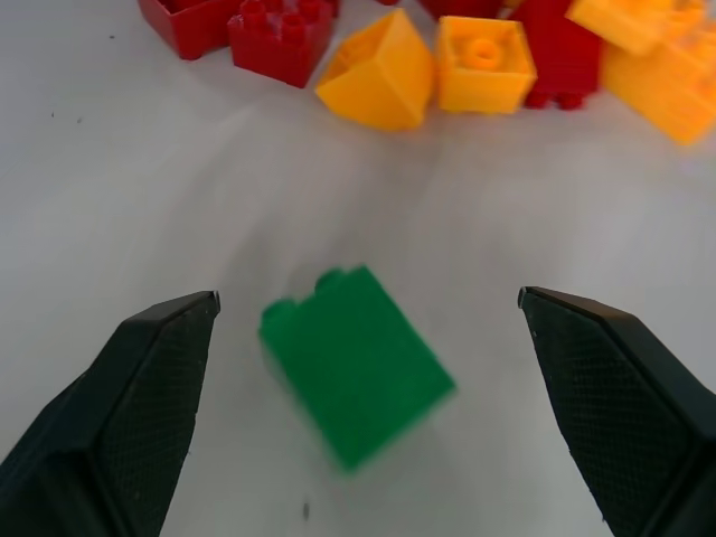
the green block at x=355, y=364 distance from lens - 4.0in
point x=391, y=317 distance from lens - 4.2in
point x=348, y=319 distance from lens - 4.2in
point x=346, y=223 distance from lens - 5.9in
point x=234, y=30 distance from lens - 6.3in
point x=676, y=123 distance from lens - 6.9in
